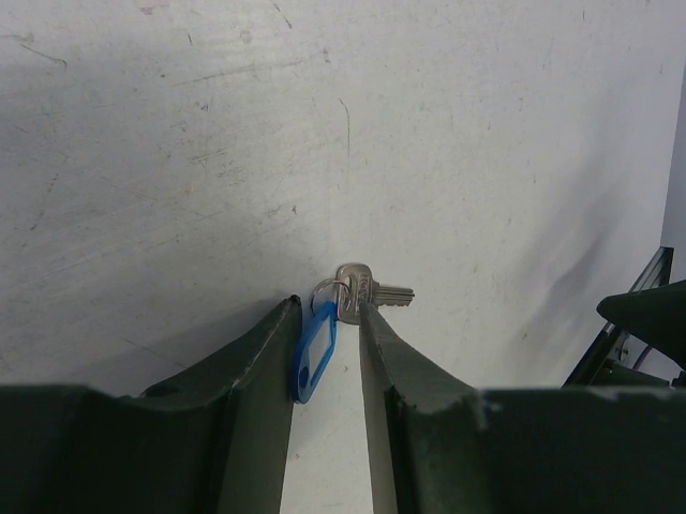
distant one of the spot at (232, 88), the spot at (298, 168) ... spot at (298, 168)
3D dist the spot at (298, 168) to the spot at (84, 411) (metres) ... 0.121
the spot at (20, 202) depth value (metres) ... 0.096
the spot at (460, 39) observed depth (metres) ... 0.194
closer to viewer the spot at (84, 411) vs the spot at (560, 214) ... spot at (84, 411)
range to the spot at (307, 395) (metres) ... 0.157
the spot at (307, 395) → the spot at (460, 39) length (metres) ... 0.172
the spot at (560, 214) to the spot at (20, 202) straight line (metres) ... 0.327
